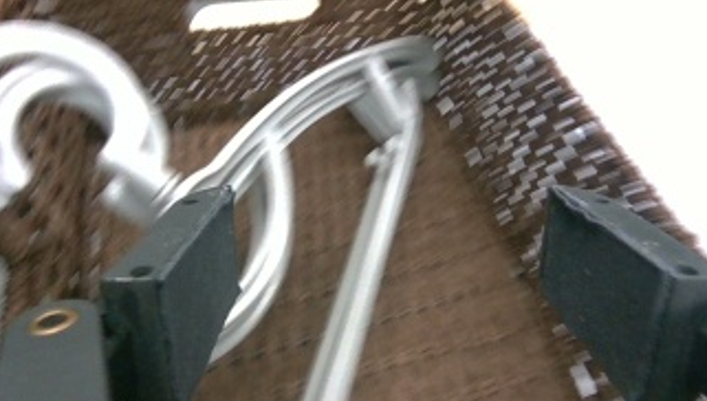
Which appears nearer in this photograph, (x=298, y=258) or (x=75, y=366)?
(x=75, y=366)

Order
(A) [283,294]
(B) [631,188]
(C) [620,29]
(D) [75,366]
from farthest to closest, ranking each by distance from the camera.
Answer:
(C) [620,29], (A) [283,294], (B) [631,188], (D) [75,366]

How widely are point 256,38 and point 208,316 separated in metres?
0.260

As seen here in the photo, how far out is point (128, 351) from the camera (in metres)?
0.073

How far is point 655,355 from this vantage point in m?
0.068

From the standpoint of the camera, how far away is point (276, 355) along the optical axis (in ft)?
0.828

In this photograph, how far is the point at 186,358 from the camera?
80 millimetres

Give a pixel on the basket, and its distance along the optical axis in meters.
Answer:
(534, 106), 0.250 meters

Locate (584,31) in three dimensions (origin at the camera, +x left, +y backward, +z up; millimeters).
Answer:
(-227, -460, 165)

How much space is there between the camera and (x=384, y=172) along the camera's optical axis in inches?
12.29

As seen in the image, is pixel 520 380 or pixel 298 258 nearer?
pixel 520 380

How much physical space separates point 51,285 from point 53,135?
0.282ft

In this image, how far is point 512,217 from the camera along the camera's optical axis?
0.290 meters

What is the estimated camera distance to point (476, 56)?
0.294 meters

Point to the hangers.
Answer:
(371, 206)

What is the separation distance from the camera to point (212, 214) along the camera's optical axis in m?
0.091

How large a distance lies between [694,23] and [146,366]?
608mm

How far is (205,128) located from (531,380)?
260 mm

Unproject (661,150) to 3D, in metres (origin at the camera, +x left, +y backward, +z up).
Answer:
(-0.244, -0.375, 0.039)
